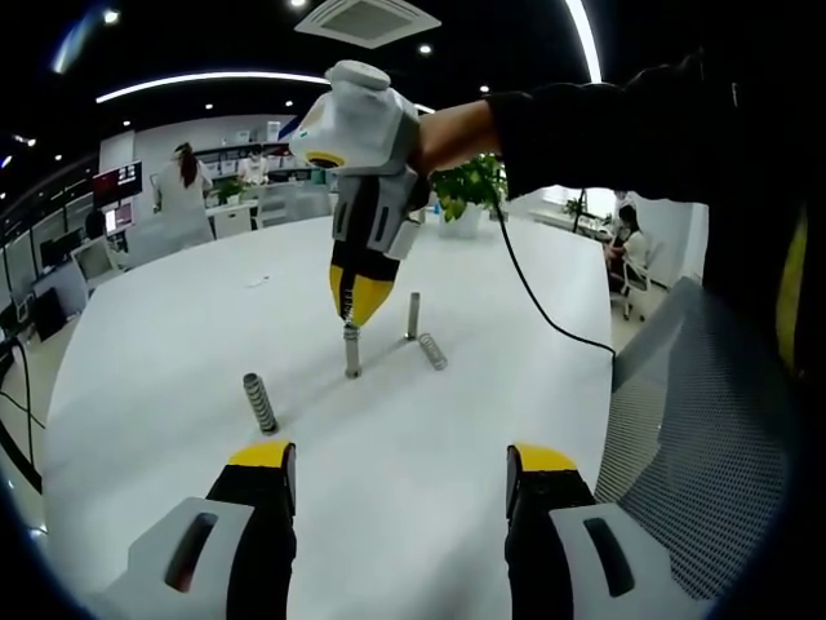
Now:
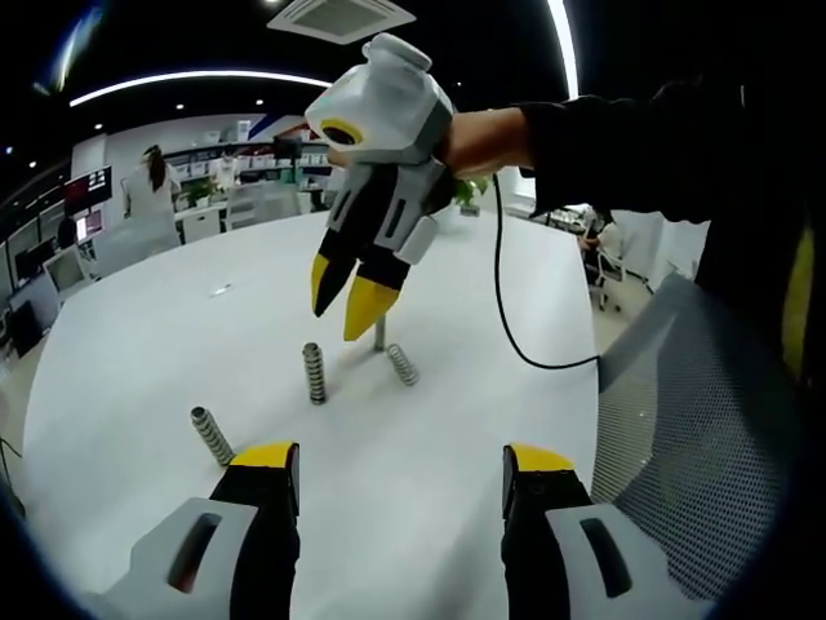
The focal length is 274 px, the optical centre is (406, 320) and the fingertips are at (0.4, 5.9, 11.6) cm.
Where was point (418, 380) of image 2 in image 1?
[446, 366]
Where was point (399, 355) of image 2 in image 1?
[430, 343]
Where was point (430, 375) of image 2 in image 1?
[457, 361]
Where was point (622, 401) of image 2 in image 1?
[633, 398]
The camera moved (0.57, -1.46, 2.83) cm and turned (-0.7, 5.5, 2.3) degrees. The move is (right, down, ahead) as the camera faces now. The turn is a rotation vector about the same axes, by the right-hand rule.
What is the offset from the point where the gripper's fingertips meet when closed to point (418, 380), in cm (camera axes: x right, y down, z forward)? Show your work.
Same point in image 1: (446, 366)
Lens distortion: small
Corrected for the turn = (446, 366) rotated by (0.7, -5.5, -2.3) degrees = (421, 361)
Shift in y = 361 - 380 = -19 px
Pixels from centre = 361 - 320 = 41 px
Depth = (focal length × move down - pixels from centre × move ahead) / shift = (274 × (-1.46) - 41 × 2.83) / (-19) = (-400.04 - 116.03) / (-19) = -516.07 / (-19) = 27.2 cm
Right of the camera = (x - centre x) × depth / focal length = (418 - 406) × 27.2 / 274 = 1.2 cm
Down from the camera = (y - centre y) × depth / focal length = (380 - 320) × 27.2 / 274 = 6.0 cm
From the fingertips = (right, down, depth) - fingertips = (1.2, 6.0, 27.2) - (0.4, 5.9, 11.6) = (0.8, 0.1, 15.6) cm
Between the fingers? no
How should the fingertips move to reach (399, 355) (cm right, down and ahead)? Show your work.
Same point in image 1: (430, 343)
Lens distortion: small
Corrected for the turn = (430, 343) rotated by (0.7, -5.5, -2.3) degrees = (404, 339)
Shift in y = 339 - 355 = -16 px
Pixels from centre = 339 - 320 = 19 px
Depth = (focal length × move down - pixels from centre × move ahead) / shift = (274 × (-1.46) - 19 × 2.83) / (-16) = (-400.04 - 53.77) / (-16) = -453.81 / (-16) = 28.4 cm
Right of the camera = (x - centre x) × depth / focal length = (399 - 406) × 28.4 / 274 = -0.7 cm
Down from the camera = (y - centre y) × depth / focal length = (355 - 320) × 28.4 / 274 = 3.6 cm
From the fingertips = (right, down, depth) - fingertips = (-0.7, 3.6, 28.4) - (0.4, 5.9, 11.6) = (-1.1, -2.3, 16.8) cm
Between the fingers? no
